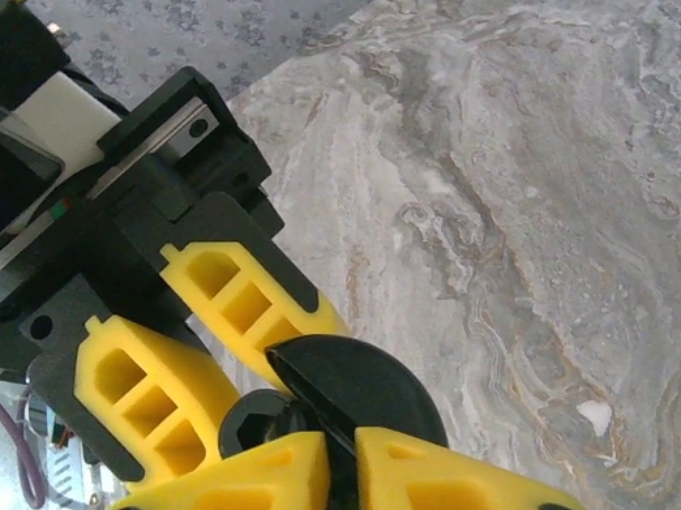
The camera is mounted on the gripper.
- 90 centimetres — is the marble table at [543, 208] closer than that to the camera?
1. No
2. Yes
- 2.
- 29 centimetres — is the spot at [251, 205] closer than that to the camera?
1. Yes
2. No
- 1.
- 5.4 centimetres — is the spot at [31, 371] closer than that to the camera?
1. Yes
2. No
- 2.
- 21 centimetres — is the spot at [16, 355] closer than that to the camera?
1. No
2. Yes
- 2.
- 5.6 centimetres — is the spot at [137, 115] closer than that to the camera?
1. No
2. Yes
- 1.
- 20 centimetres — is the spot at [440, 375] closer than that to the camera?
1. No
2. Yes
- 1.
